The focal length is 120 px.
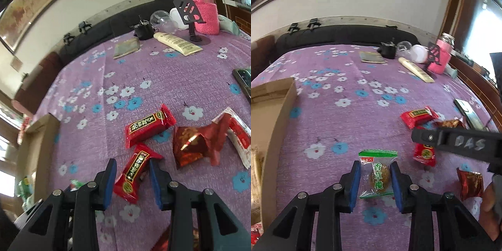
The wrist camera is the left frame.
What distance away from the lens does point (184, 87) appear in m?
0.157

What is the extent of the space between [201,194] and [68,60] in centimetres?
172.3

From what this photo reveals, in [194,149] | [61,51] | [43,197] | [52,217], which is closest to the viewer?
[52,217]

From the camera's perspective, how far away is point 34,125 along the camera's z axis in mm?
293

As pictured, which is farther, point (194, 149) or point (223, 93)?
point (223, 93)

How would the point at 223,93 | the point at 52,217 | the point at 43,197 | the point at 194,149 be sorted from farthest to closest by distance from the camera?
1. the point at 43,197
2. the point at 223,93
3. the point at 194,149
4. the point at 52,217

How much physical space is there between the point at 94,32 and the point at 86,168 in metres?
1.434

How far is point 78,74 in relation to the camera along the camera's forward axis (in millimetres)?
388

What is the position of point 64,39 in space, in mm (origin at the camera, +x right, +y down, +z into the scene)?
(-831, -1148, 1122)

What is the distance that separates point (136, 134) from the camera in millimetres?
141

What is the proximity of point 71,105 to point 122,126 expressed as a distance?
0.177 metres

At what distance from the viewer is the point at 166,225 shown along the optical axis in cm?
8.6

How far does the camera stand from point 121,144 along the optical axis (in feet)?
0.530

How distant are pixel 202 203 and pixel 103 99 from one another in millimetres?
220

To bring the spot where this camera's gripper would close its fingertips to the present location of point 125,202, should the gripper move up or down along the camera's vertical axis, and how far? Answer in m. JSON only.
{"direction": "down", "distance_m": 0.048}

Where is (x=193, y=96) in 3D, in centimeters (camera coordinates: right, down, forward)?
(9.4, -4.3, 14.4)

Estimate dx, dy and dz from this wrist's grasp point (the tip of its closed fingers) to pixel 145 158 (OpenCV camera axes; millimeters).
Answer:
(11, -7, -7)

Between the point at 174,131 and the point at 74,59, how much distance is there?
1.590 meters

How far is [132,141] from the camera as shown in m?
0.144

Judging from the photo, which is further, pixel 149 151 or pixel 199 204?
pixel 149 151

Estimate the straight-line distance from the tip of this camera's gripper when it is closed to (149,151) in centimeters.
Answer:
2.2

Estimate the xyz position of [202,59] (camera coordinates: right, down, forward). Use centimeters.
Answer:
(14.5, -12.9, 16.6)

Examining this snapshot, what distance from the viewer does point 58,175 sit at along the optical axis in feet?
0.625

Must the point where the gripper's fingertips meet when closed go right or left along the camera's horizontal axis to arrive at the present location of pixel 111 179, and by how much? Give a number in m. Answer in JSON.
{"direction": "left", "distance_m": 0.021}

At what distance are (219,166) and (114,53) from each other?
38.5cm

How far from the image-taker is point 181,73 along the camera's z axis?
17.2 cm

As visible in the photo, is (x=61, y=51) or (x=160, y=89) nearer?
(x=160, y=89)
